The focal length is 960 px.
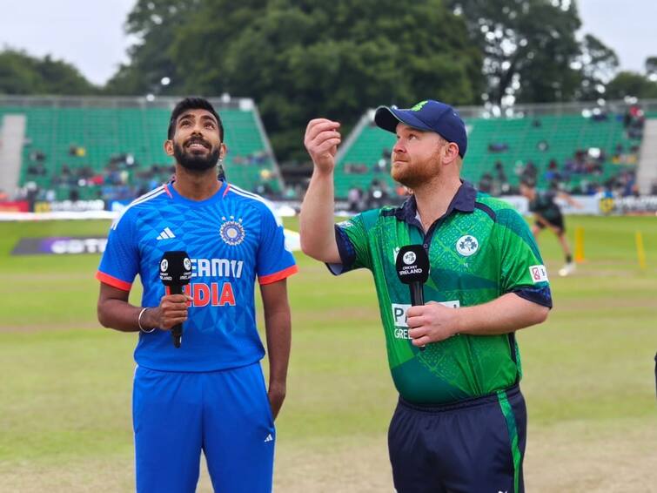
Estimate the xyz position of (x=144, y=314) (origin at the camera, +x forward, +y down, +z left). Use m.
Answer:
(4.52, 0.32, 0.87)

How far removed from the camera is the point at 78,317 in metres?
15.9

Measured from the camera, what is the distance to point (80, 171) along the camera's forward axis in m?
60.0

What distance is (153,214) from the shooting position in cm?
467

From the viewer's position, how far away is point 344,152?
6894cm

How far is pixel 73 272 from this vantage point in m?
24.0

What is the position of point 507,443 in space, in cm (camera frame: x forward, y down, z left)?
(423, 87, -79)

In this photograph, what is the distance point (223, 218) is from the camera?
4.71 m

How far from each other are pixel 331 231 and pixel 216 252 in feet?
1.98

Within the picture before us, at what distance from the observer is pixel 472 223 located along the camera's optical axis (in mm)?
4301

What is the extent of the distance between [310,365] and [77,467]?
435 cm

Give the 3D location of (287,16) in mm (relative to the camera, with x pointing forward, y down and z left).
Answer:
(75750, -18185, 3244)

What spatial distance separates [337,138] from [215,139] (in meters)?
0.82

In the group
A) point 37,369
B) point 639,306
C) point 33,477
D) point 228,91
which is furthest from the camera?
point 228,91

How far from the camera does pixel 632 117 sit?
65188 mm

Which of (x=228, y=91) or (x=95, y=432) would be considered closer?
(x=95, y=432)

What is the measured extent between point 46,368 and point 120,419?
2.83m

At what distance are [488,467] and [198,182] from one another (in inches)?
76.4

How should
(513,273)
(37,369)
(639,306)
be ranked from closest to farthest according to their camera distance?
(513,273)
(37,369)
(639,306)

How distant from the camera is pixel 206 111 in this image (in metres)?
4.80

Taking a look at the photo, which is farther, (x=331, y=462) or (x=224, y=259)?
(x=331, y=462)

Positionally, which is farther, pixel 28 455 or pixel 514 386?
pixel 28 455

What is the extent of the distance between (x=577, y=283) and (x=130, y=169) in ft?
149
